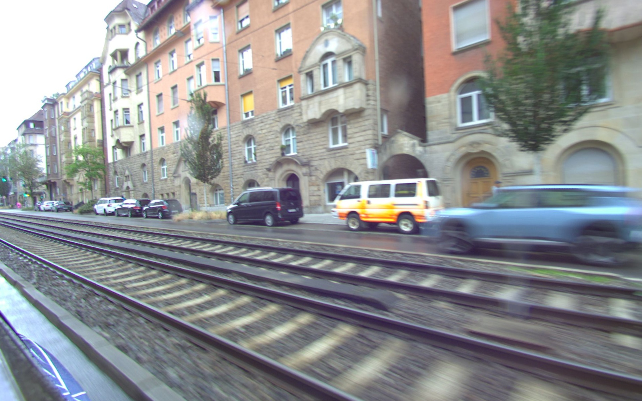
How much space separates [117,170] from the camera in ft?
136

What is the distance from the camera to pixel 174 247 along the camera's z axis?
10337 mm

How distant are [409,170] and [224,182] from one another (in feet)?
47.8

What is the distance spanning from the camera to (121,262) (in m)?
8.70

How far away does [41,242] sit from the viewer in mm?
13683

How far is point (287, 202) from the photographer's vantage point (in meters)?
16.3

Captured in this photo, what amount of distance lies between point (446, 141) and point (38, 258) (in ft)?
50.6

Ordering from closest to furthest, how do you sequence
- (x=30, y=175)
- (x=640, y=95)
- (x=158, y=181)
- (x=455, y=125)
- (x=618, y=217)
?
(x=618, y=217), (x=640, y=95), (x=455, y=125), (x=158, y=181), (x=30, y=175)

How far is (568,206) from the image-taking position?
21.5 ft

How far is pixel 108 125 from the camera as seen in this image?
43381 mm

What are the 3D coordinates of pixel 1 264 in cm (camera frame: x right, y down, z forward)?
(-732, 149, 777)

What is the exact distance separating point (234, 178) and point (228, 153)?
2.14m

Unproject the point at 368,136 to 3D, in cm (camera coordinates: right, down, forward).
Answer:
(282, -333, 1805)

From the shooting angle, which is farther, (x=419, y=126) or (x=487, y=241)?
(x=419, y=126)

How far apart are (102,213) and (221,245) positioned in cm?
2697

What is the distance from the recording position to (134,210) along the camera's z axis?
27095 mm

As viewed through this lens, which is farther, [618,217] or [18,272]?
[18,272]

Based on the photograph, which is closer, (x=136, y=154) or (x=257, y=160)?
(x=257, y=160)

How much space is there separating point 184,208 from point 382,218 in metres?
24.0

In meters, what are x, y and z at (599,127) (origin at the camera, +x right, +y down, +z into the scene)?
(10.13, -2.51, 11.93)

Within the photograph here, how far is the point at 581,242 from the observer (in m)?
6.33

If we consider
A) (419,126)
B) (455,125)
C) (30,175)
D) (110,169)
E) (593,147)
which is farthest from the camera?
(30,175)

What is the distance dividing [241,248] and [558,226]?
8.09 metres
